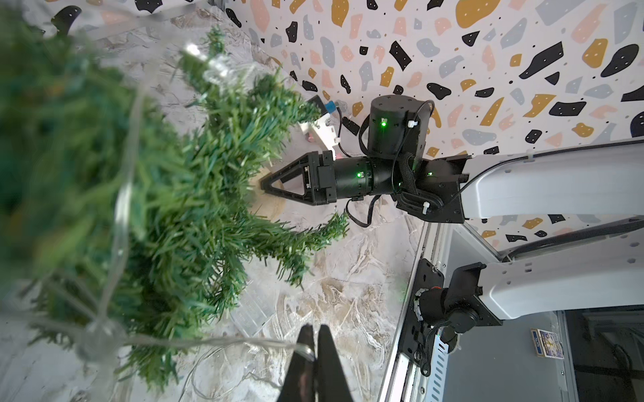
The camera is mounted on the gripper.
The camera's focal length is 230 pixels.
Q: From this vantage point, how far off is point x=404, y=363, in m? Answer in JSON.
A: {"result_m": 0.409}
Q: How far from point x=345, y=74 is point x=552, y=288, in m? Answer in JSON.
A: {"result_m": 0.534}
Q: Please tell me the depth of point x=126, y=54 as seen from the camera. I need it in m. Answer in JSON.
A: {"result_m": 0.396}
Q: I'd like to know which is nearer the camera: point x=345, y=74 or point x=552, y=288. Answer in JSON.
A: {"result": "point x=552, y=288"}
